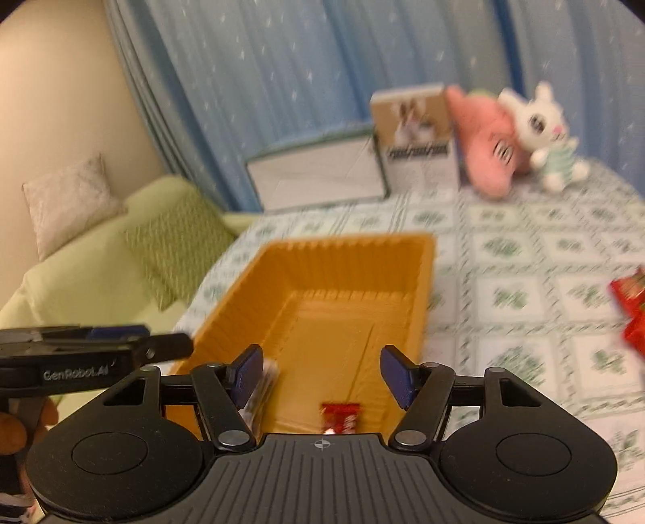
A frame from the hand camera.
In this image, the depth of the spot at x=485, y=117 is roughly 41 cm.
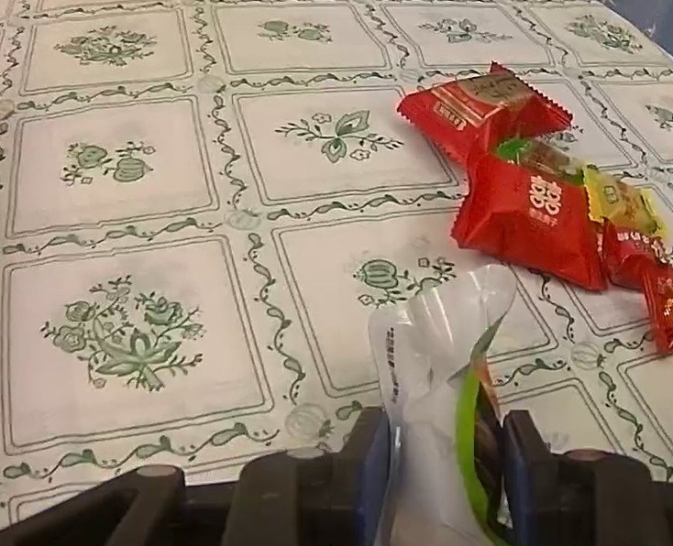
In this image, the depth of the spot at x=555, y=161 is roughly 28 cm.
